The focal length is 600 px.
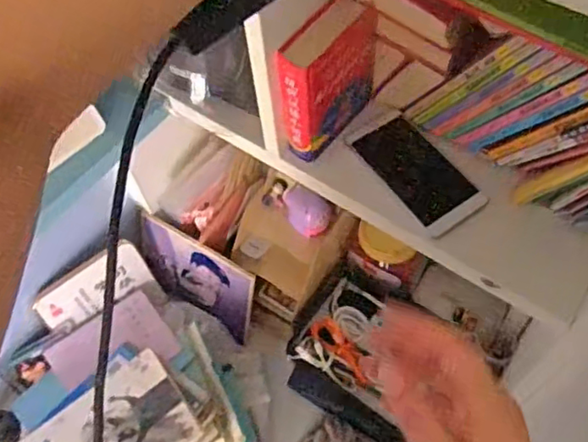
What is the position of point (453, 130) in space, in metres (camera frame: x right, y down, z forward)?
(0.164, -0.093, 0.599)

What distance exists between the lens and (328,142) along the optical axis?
0.62 m

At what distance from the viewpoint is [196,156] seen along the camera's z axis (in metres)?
1.08

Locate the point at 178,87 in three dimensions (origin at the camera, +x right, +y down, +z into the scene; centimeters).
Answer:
(-12.5, -14.4, 64.2)

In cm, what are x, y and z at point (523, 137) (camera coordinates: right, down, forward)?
(21.6, -7.9, 54.7)

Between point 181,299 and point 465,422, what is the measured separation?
54.9 cm

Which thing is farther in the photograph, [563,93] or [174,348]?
[174,348]

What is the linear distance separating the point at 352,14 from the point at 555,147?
21.9cm

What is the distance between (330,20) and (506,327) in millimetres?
692

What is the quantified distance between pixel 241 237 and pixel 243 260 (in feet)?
0.13

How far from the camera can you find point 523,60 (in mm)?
484

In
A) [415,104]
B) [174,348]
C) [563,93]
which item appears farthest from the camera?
[174,348]

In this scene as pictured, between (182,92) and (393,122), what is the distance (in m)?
0.23

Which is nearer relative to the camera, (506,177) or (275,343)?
(506,177)

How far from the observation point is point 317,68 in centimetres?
52.8

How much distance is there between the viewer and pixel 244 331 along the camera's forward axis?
1099mm

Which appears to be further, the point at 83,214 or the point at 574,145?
the point at 83,214

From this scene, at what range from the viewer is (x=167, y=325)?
3.499 ft

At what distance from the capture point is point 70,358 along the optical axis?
1.09m

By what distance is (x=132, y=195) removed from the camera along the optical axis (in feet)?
3.51

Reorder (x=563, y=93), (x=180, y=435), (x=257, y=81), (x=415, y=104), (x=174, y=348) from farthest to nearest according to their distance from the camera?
(x=174, y=348) → (x=180, y=435) → (x=415, y=104) → (x=257, y=81) → (x=563, y=93)

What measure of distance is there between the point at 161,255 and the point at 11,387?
1.059 ft

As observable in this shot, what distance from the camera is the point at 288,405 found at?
3.548 ft
